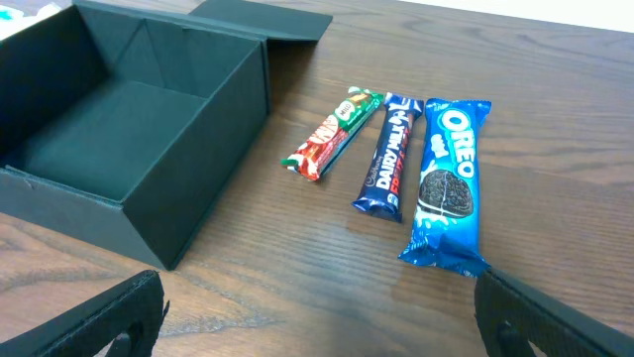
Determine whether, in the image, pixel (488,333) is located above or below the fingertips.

Below.

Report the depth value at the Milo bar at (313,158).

26.1 cm.

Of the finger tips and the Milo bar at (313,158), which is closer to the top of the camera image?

The Milo bar at (313,158).

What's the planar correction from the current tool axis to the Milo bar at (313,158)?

Left by 0.2 cm and down by 2.3 cm.

